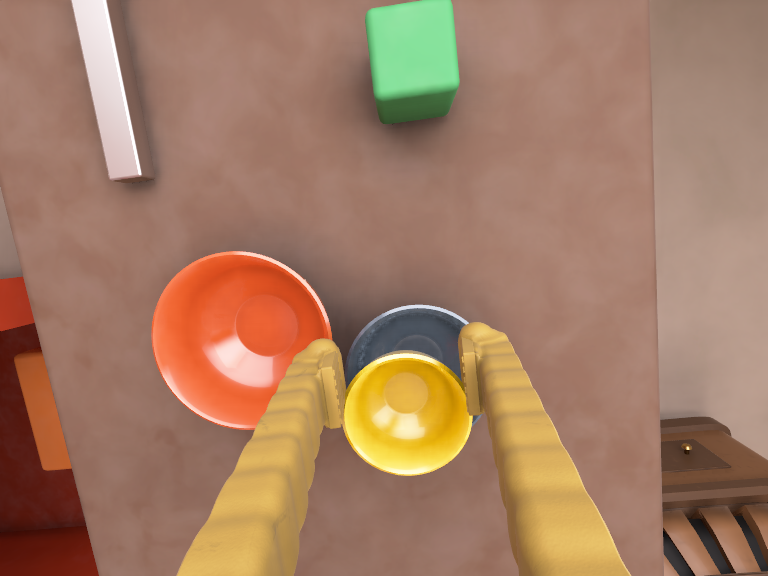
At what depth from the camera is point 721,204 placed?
1037 millimetres

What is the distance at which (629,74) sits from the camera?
273mm

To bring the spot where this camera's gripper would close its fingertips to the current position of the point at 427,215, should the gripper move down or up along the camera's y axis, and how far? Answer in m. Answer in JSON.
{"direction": "up", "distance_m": 0.100}

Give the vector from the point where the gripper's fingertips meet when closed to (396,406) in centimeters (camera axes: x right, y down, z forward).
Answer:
(-0.2, 3.3, 3.3)

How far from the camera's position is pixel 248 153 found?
0.293m

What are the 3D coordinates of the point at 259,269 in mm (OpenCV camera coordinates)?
(-90, -13, 284)

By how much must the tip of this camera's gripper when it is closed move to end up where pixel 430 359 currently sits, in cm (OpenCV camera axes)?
(1.6, -0.6, -0.7)

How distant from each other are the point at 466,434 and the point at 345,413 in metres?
0.071

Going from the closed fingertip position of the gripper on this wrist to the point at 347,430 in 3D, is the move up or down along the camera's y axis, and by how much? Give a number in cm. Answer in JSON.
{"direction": "down", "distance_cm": 3.8}

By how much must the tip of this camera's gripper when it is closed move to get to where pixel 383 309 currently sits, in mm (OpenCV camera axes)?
(-10, -29, 77)

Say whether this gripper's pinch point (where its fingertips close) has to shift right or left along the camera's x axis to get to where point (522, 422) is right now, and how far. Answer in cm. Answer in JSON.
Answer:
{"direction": "right", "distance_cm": 3.3}

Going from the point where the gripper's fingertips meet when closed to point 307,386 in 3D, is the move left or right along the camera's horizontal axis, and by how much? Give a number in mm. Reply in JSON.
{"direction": "left", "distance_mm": 45}

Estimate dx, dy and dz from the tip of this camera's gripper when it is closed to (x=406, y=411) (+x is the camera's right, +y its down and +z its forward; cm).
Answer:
(0.5, 3.6, 3.3)

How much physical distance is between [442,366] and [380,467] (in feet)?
0.237

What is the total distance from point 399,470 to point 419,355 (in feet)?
0.237

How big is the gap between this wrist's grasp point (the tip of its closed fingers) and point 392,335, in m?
0.069

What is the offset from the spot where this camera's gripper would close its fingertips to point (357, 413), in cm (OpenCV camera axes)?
(-2.6, 3.2, 1.7)

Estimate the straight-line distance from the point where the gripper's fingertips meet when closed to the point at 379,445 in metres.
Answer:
0.057

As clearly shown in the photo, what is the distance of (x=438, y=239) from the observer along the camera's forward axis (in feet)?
0.970

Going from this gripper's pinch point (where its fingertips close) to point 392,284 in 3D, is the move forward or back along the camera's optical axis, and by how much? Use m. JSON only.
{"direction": "forward", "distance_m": 0.073}
